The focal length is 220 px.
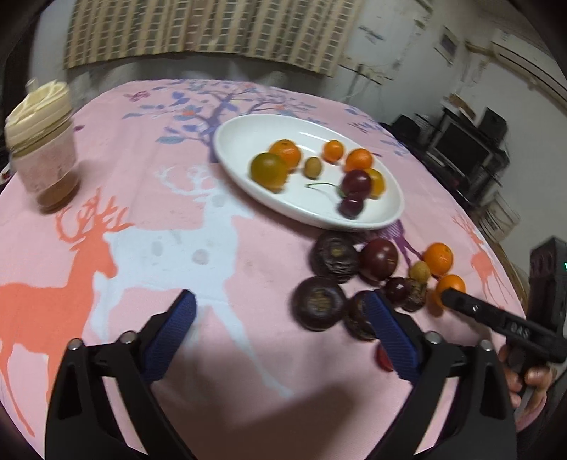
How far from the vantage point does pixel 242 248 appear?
175mm

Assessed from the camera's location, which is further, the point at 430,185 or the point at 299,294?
the point at 430,185

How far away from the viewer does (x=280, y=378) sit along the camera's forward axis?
4.51 inches

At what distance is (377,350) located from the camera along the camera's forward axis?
0.465 ft

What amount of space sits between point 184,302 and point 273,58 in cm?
113.5

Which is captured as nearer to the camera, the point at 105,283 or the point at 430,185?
the point at 105,283

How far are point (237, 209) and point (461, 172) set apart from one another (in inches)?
63.78

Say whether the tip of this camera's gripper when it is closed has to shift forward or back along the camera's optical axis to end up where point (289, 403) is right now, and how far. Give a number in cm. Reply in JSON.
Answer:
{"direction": "back", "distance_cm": 2.6}

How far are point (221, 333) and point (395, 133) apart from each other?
1.427 metres

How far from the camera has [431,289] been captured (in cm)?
20.4

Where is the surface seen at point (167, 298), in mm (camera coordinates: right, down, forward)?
(-77, 44, 129)

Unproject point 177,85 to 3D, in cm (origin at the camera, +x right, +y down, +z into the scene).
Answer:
(-28.8, -41.4, 45.6)

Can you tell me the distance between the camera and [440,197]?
0.398m

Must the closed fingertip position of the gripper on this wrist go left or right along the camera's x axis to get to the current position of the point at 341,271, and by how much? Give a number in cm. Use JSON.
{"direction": "right", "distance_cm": 4.9}

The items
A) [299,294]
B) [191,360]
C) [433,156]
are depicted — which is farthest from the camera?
[433,156]

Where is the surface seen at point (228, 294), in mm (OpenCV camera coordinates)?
(-36, 43, 146)

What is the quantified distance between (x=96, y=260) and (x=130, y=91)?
1.692ft

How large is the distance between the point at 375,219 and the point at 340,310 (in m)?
0.142

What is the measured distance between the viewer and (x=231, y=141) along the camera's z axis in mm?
259

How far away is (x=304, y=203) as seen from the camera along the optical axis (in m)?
0.229

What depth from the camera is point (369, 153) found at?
0.287m

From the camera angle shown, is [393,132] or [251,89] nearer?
[251,89]

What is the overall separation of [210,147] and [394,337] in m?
0.286

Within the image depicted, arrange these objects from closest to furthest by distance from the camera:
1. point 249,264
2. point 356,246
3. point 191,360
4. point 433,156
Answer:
point 191,360 → point 249,264 → point 356,246 → point 433,156

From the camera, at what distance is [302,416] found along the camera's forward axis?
9.9 cm

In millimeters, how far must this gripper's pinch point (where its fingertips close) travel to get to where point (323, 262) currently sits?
54

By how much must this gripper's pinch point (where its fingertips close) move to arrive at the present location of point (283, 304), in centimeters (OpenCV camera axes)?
(0.3, 1.7, 2.2)
